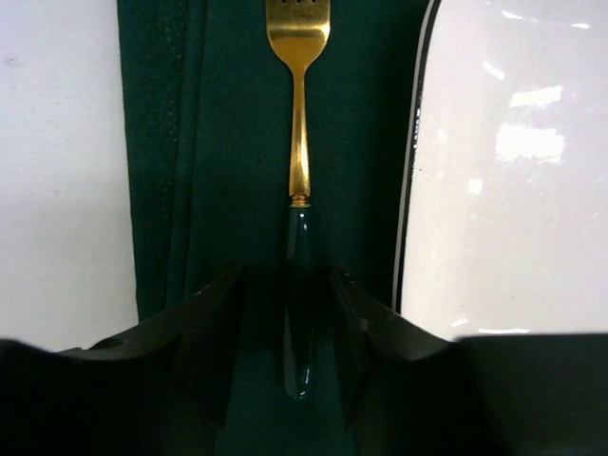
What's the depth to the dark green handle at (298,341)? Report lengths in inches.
6.1
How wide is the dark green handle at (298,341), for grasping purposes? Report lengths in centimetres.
1.0
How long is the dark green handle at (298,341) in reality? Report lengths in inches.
3.3
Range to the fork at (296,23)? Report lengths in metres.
0.138
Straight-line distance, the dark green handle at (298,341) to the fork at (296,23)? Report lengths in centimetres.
12.5
